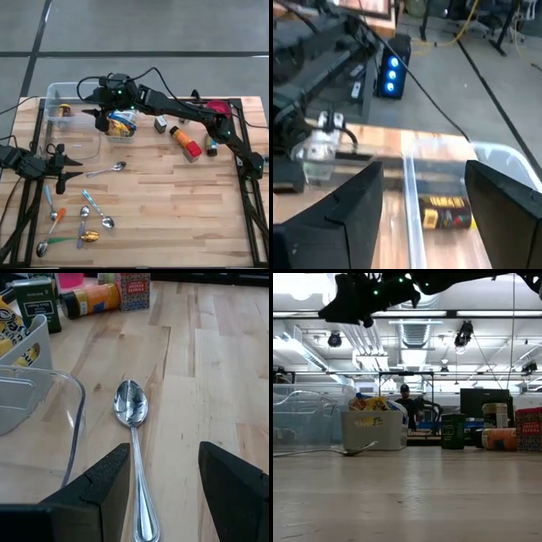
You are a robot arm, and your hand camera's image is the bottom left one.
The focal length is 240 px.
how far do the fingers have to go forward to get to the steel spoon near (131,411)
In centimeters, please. about 15 cm
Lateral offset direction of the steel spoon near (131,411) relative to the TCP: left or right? left
